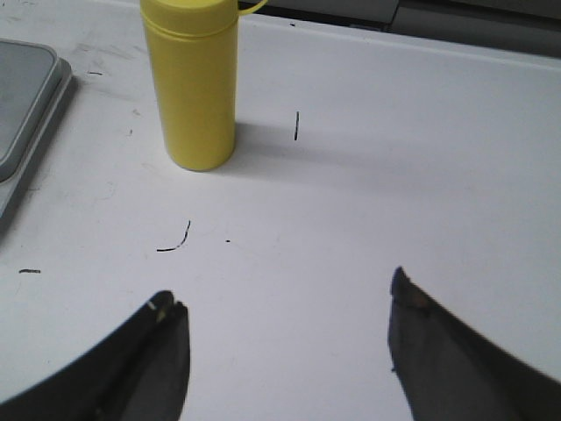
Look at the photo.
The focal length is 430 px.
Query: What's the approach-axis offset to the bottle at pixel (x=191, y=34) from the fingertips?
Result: Only counting the approach direction, the bottle at pixel (x=191, y=34) is forward of the fingertip plane by 18.6 cm.
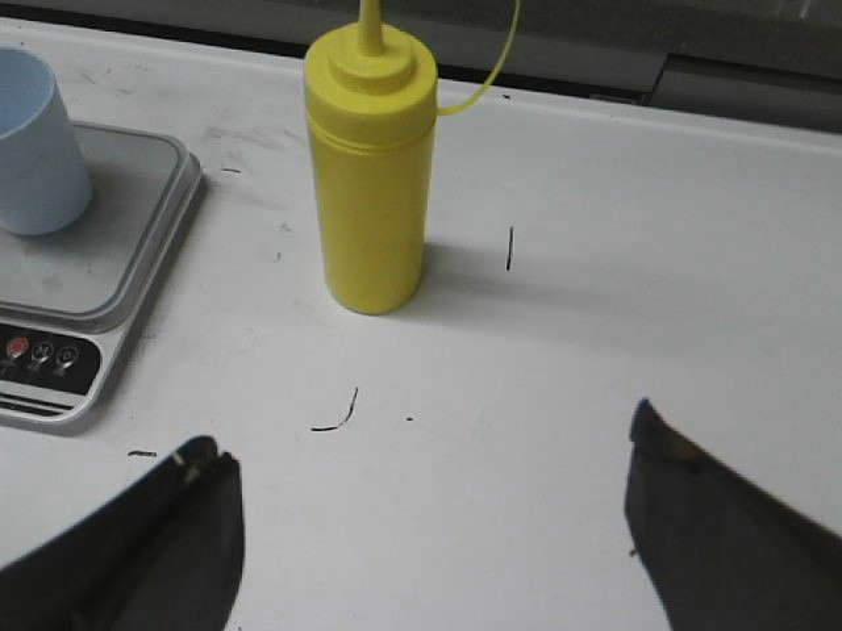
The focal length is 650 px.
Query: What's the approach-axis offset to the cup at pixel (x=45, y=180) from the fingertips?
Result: Only counting the approach direction, the cup at pixel (x=45, y=180) is forward of the fingertip plane by 25.2 cm.
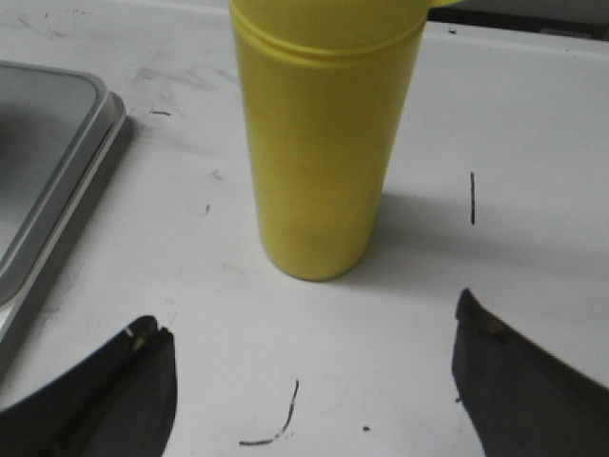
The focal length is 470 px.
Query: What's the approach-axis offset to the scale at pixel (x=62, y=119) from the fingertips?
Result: Only counting the approach direction, the scale at pixel (x=62, y=119) is forward of the fingertip plane by 16.8 cm.
